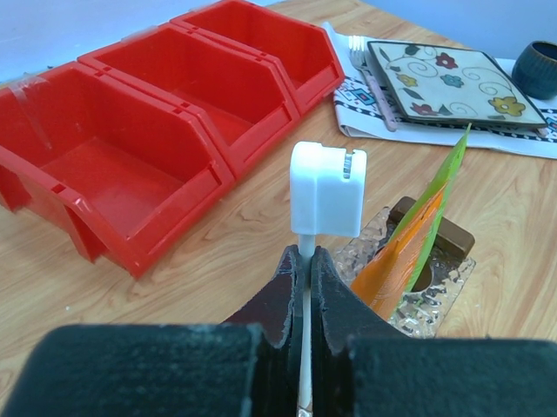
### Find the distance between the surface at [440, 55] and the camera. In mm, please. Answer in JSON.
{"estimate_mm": 591}

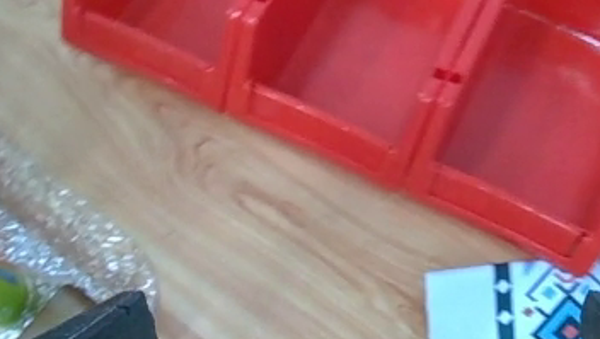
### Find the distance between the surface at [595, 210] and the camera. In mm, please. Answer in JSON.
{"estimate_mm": 429}

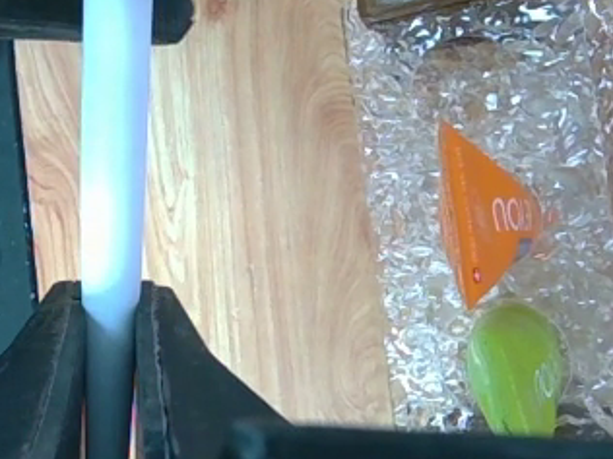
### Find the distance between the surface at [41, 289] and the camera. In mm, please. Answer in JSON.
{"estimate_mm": 421}

